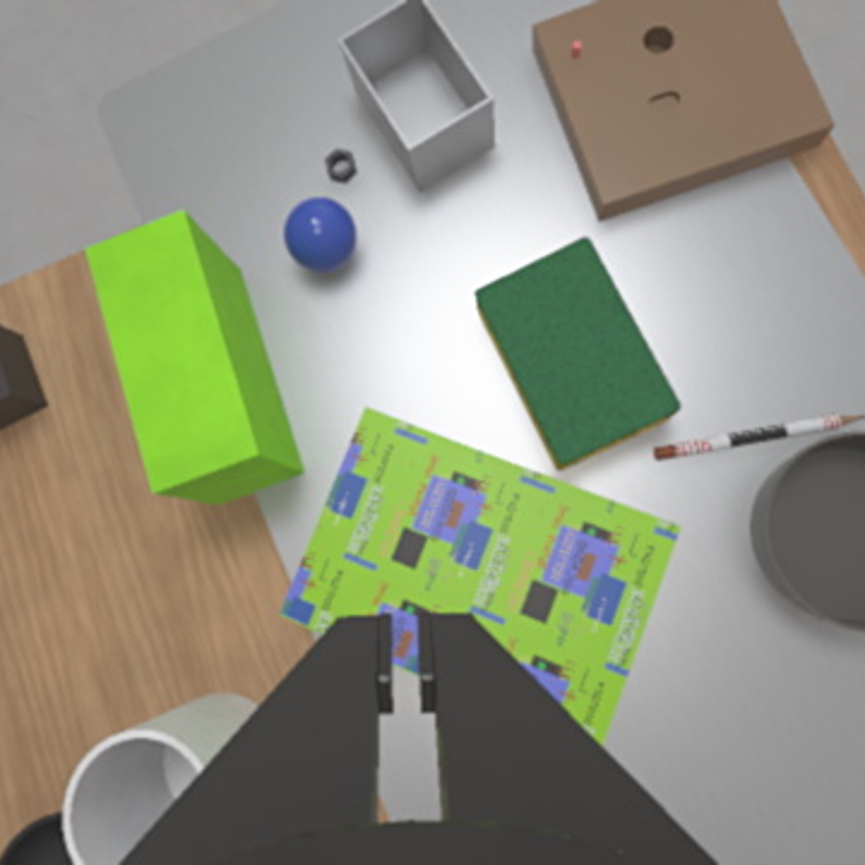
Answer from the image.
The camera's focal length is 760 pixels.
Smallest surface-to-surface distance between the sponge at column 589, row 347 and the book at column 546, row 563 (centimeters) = 0.5
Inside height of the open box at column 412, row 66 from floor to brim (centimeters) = 4.5
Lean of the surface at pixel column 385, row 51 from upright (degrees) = 0
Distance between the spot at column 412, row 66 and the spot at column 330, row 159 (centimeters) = 7.5
